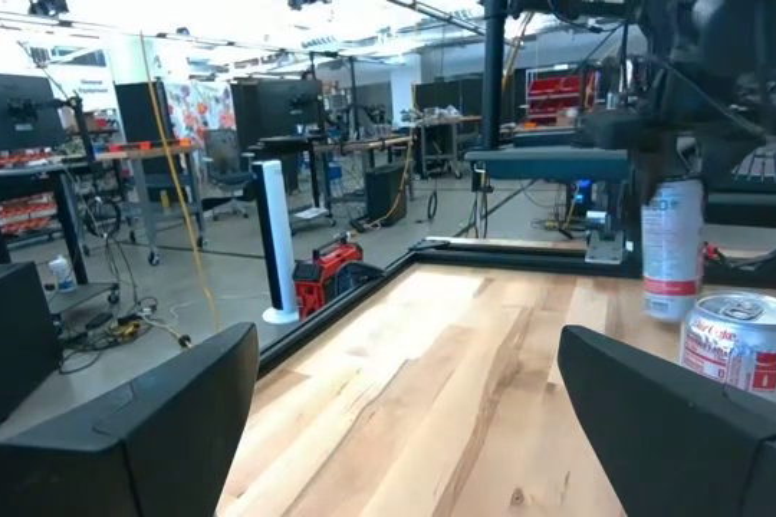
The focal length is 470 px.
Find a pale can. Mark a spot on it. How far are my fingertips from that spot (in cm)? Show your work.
Where the fingertips would meet: at (410, 344), depth ≈ 11.0 cm
Pale can: at (671, 246), depth ≈ 48.7 cm
Ahead = object depth - fingertip depth = 48.7 - 11.0 = 37.7 cm
Right of the fingertips ≈ 31.1 cm
Down from the fingertips ≈ -3.7 cm
Total distance = √(ahead² + right² + down²) = √(37.7² + 31.1² + (-3.7)²) = 49.0 cm
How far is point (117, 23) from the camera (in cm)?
447.2
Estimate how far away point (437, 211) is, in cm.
416.1
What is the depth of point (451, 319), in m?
0.603
